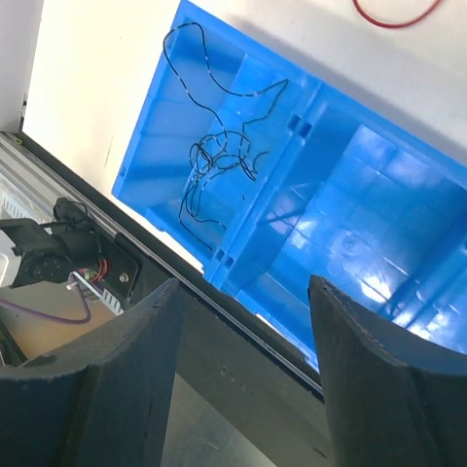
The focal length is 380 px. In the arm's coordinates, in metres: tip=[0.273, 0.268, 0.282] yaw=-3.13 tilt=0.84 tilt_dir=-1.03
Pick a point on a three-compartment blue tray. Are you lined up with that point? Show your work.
Three-compartment blue tray: pixel (281, 182)
Going straight down, the gripper lands at: (380, 213)
Offset right in the picture ≈ -0.060 m
Offset up in the picture ≈ 0.033 m
Picture right, in the arm's axes = (cos(yaw), sin(yaw)) = (cos(-3.13), sin(-3.13)) = (-1.000, -0.012)
Picture up, in the arm's axes = (-sin(yaw), cos(yaw)) = (0.012, -1.000)
Move = offset right · picture right + offset up · picture up = -0.060 · (-1.000, -0.012) + 0.033 · (0.012, -1.000) = (0.060, -0.032) m
New position = tip + move = (0.273, 0.268) + (0.060, -0.032) = (0.333, 0.236) m
Distance to move = √(0.060² + (-0.032)²) = 0.068 m
Lined up (within 0.02 m)? 0.068 ≥ 0.02, so no
